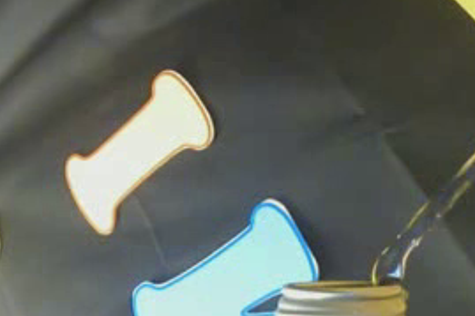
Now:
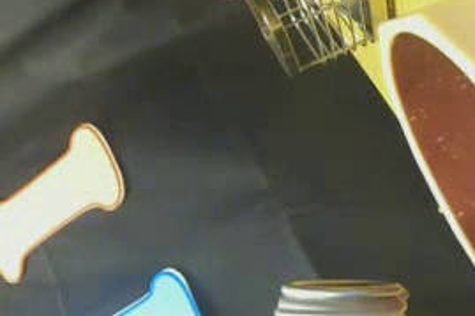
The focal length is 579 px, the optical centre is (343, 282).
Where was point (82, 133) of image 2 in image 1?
[163, 80]
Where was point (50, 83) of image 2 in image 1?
[121, 40]
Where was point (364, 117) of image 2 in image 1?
[448, 31]
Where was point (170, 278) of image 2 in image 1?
[270, 208]
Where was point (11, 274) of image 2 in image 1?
[103, 226]
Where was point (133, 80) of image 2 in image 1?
[208, 25]
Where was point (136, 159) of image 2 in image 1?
[222, 98]
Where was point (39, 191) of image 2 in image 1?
[125, 141]
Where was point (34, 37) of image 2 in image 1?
out of view
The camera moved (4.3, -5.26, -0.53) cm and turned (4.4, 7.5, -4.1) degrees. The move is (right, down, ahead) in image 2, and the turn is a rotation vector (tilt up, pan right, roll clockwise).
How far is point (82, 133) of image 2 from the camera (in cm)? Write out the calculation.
Match in image 1: (163, 80)
Lens distortion: too large to triangulate
Depth by eye ≈ 81.2 cm
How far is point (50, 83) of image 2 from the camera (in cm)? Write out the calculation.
Match in image 1: (121, 40)
Lens distortion: too large to triangulate
Depth by eye ≈ 83.6 cm
